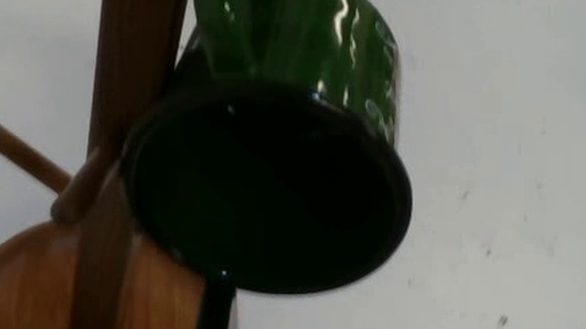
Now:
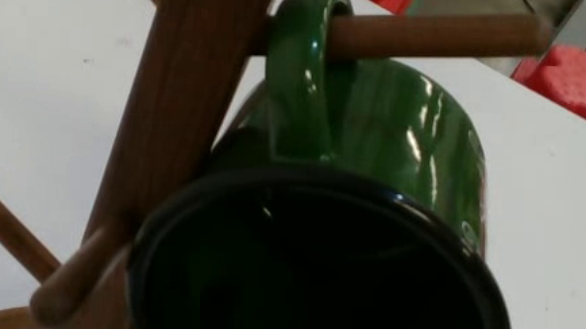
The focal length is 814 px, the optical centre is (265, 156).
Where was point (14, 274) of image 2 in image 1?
[41, 193]
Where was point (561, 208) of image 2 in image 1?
[529, 54]
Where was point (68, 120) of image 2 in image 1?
[62, 49]
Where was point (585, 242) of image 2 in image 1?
[554, 82]
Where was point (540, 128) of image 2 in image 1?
out of view
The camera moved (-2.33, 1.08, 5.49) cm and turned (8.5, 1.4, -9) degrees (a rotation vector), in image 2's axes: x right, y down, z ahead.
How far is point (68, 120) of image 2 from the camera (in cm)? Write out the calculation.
Same point in image 1: (62, 49)
Lens distortion: small
Without the rotation = (62, 49) rotated by (-8.5, -1.4, 9) degrees = (53, 138)
Disparity in y = 138 − 120 = 18 px
Pixels from centre = 138 − 156 = -18 px
Depth = (focal length × move down − pixels from centre × move ahead) / disparity = (814 × 1.08 − (-18) × 5.49) / 18 = (879.12 − (-98.82)) / 18 = 977.94 / 18 = 54.3 cm
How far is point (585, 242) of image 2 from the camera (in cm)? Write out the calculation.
Same point in image 1: (554, 82)
Lens distortion: small
Without the rotation = (554, 82) rotated by (-8.5, -1.4, 9) degrees = (531, 247)
Disparity in x = 531 − 585 = -54 px
Pixels from centre = 531 − 265 = 266 px
Depth = (focal length × move right − pixels from centre × move ahead) / disparity = (814 × (-2.33) − 266 × 5.49) / (-54) = (-1896.62 − 1460.34) / (-54) = -3356.96 / (-54) = 62.2 cm
